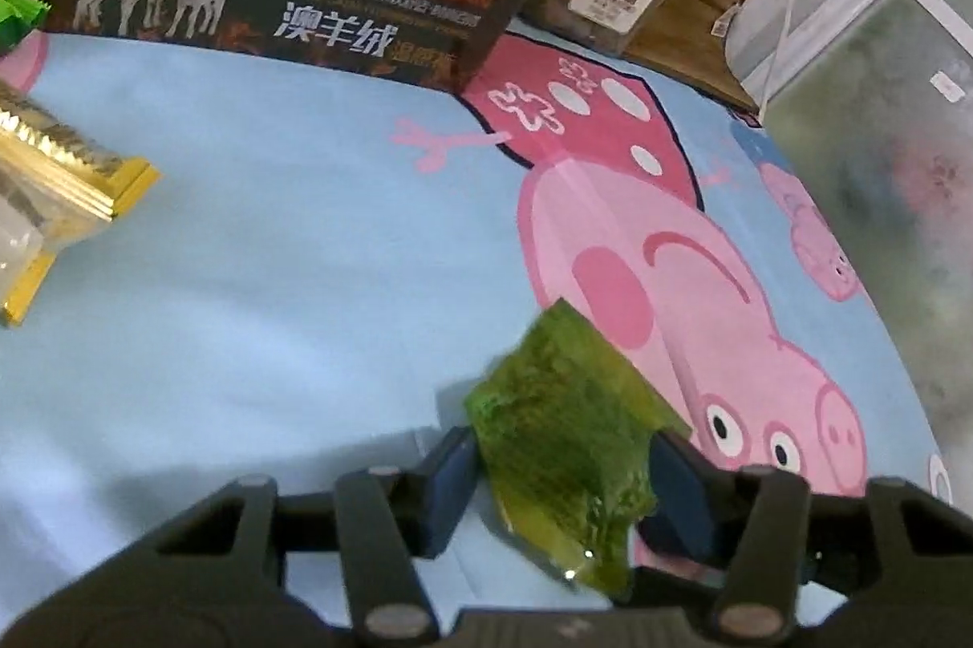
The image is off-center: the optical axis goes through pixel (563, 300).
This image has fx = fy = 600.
Express the location of the green packet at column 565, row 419 relative to the camera as a 3D vector in inches, with the axes being x right, y down, z forward.
[-0.1, 1.2, 6.2]
